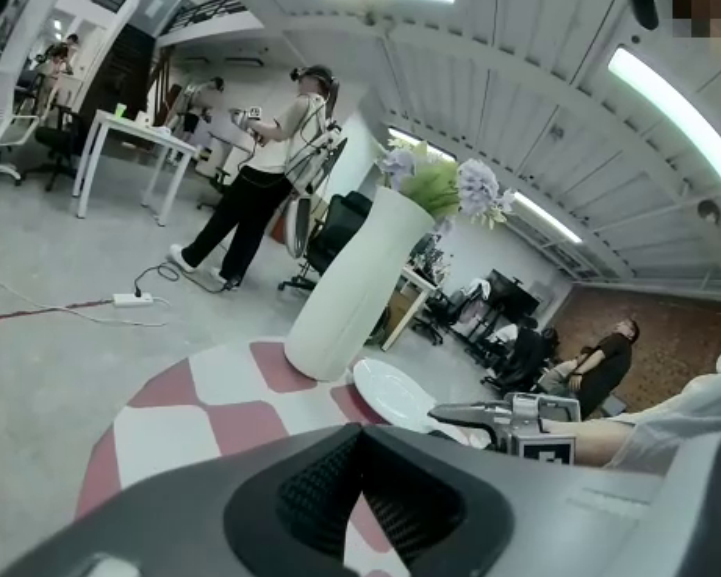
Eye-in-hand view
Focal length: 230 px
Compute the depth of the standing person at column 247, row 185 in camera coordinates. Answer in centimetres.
132.5 cm
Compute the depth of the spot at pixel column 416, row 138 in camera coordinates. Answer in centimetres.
336.1 cm
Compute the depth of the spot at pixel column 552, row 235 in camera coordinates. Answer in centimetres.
374.1 cm
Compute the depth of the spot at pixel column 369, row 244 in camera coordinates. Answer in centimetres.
25.2 cm
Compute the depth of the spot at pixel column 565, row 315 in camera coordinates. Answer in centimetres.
410.6 cm
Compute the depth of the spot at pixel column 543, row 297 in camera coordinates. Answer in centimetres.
437.6 cm
